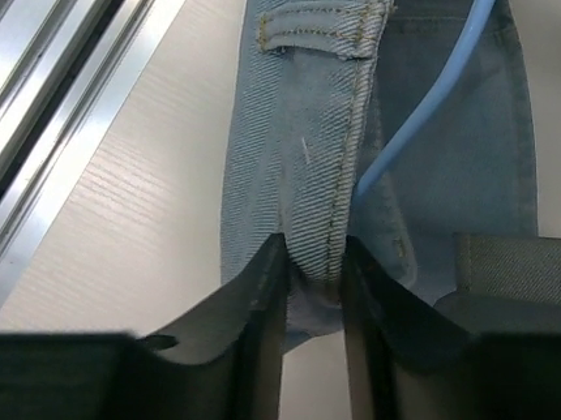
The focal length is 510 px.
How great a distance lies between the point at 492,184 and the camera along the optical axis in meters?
0.36

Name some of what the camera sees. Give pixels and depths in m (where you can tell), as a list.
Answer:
- skirt (339, 31): 0.132 m
- hanger (458, 56)

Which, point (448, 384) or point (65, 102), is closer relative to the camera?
point (448, 384)

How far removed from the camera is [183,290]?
33.5 centimetres

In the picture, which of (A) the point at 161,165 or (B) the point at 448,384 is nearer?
(B) the point at 448,384

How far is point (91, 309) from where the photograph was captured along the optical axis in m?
0.33

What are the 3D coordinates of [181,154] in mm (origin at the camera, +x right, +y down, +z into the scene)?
(-62, -36, 330)

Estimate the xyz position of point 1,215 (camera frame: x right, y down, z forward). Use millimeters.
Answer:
(-166, 3, 317)

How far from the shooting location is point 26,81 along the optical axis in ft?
1.03

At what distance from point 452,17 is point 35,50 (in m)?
0.27

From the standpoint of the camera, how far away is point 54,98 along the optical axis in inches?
12.49

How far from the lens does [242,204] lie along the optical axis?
17.9cm

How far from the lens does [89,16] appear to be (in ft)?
1.05

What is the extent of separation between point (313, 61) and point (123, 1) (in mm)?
228

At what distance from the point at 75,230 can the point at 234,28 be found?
162mm

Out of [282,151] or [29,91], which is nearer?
[282,151]

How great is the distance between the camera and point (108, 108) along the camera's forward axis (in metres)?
0.32

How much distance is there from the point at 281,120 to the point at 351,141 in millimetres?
35
